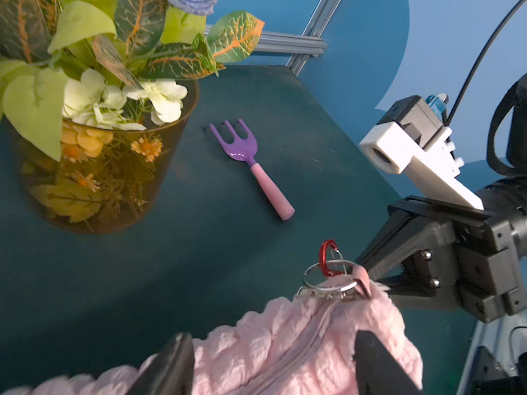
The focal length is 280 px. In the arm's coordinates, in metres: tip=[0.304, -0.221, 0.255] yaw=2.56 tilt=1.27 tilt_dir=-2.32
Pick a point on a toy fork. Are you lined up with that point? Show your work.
Toy fork: at (252, 167)
Where the gripper would land if lowered straight down: below the image
Error right in the image ≈ 0.074 m
Error up in the image ≈ 0.304 m
Image right, in the arm's axes = (cos(yaw), sin(yaw)) = (cos(2.56), sin(2.56)) = (-0.836, 0.549)
Image up, in the arm's axes = (-sin(yaw), cos(yaw)) = (-0.549, -0.836)
Move = error right × image right + error up × image up = 0.074 × (-0.836, 0.549) + 0.304 × (-0.549, -0.836) = (-0.229, -0.214) m
New position = tip + move = (0.304, -0.221) + (-0.229, -0.214) = (0.075, -0.435) m
Length of the move = √((-0.229)² + (-0.214)²) = 0.313 m
Lined up (within 0.02 m)? 0.313 ≥ 0.02, so no
